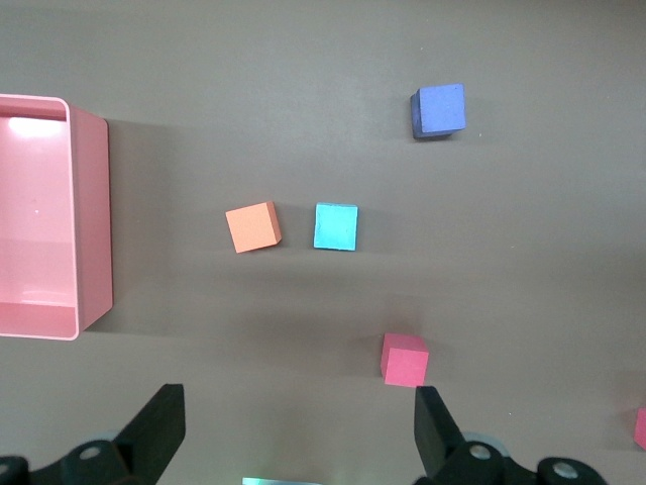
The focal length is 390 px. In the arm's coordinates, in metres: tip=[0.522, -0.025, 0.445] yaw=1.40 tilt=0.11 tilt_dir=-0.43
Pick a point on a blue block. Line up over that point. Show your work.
Blue block: pixel (335, 229)
Going straight down, the gripper lands at: (326, 237)
Offset right in the image ≈ 0.012 m
Offset up in the image ≈ 0.010 m
Image right, in the arm's axes = (cos(yaw), sin(yaw)) = (cos(1.40), sin(1.40)) = (0.170, 0.985)
Image up, in the arm's axes = (-sin(yaw), cos(yaw)) = (-0.985, 0.170)
Move = offset right × image right + offset up × image up = 0.012 × (0.170, 0.985) + 0.010 × (-0.985, 0.170) = (-0.008, 0.014) m
Goal = tip + move = (0.522, -0.025) + (-0.008, 0.014) = (0.514, -0.011) m
Length of the move = √((-0.008)² + 0.014²) = 0.016 m
Lined up to begin with (within 0.02 m)? 0.016 < 0.02, so yes
